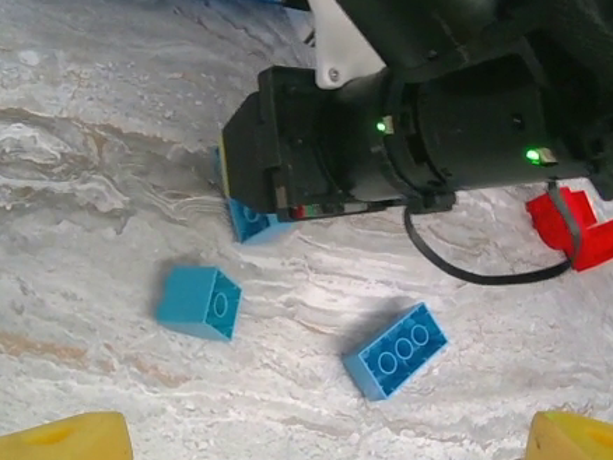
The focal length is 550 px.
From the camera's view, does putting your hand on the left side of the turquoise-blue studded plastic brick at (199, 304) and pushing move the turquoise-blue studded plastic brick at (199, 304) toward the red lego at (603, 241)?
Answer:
Yes.
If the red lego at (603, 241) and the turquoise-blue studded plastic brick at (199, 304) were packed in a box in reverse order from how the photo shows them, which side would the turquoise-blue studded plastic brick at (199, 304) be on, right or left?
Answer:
Right.
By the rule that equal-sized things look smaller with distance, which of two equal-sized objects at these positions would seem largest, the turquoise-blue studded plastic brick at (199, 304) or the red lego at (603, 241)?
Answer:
The turquoise-blue studded plastic brick.
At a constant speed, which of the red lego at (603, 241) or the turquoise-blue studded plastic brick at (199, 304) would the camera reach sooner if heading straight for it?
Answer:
The turquoise-blue studded plastic brick.
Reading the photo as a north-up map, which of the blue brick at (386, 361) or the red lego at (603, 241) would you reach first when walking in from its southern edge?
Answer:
The blue brick.
